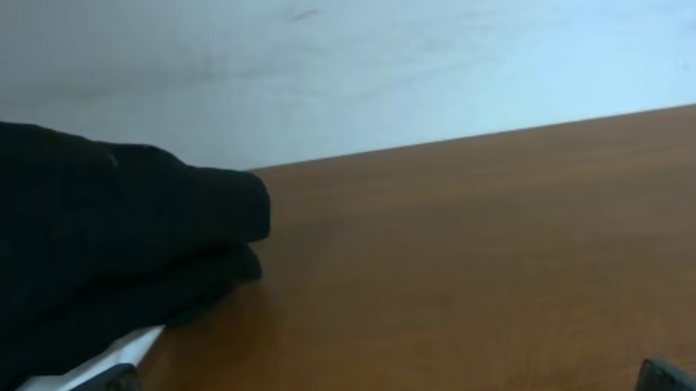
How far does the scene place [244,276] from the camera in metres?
0.409

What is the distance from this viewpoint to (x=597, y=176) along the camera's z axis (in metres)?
0.489

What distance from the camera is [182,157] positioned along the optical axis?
638 millimetres

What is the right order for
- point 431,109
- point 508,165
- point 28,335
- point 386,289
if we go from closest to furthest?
point 28,335 < point 386,289 < point 508,165 < point 431,109

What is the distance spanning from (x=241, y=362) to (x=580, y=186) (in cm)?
34.9

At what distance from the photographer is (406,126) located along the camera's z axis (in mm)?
619

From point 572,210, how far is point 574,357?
0.182 m

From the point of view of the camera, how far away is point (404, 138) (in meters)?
0.626

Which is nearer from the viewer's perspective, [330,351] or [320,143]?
[330,351]

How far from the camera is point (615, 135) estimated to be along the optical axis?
1.836ft

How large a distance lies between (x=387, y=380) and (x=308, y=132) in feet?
1.226

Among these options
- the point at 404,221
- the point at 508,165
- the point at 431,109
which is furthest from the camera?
the point at 431,109

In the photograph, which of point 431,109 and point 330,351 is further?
point 431,109

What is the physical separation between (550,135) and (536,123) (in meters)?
0.034

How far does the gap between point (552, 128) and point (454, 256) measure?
0.286 meters

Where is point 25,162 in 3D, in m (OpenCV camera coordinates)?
(-0.168, -0.017, 0.279)

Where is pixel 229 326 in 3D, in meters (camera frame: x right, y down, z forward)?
(-0.088, 0.099, 0.386)

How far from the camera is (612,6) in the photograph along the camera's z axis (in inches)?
21.82

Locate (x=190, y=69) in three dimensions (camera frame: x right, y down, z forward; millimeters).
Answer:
(-176, -142, 589)

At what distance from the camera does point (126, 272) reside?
0.287 metres

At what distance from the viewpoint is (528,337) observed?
1.049 feet
